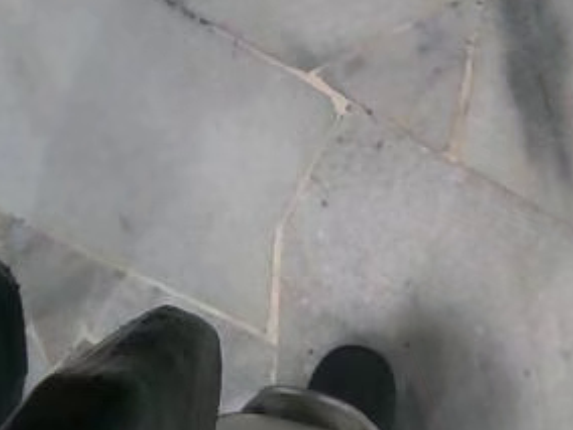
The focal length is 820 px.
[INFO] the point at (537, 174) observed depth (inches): 24.4
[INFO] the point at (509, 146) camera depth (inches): 24.7
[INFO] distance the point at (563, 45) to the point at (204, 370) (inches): 23.6
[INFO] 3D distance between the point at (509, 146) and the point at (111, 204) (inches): 12.3
